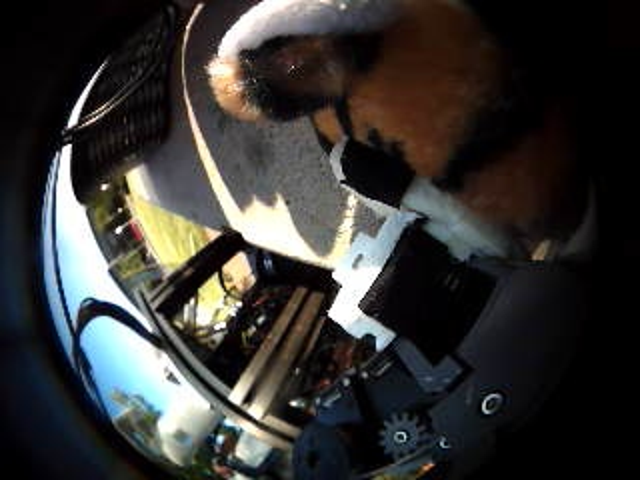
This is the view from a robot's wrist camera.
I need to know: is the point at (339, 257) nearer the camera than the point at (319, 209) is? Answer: No.
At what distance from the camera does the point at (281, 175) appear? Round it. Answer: The point at (281, 175) has a depth from the camera of 10 centimeters.
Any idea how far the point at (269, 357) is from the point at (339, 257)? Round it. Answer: A straight line from the point at (269, 357) to the point at (339, 257) would be 15 centimeters long.
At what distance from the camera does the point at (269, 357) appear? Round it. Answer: The distance between the lens and the point at (269, 357) is 14 centimeters.
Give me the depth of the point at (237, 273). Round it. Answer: The distance between the lens and the point at (237, 273) is 160 centimeters.
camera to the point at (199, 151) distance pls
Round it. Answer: The point at (199, 151) lies at roughly 11 centimeters from the camera.
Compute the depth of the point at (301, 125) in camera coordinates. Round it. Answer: The point at (301, 125) sits 8 centimeters from the camera.
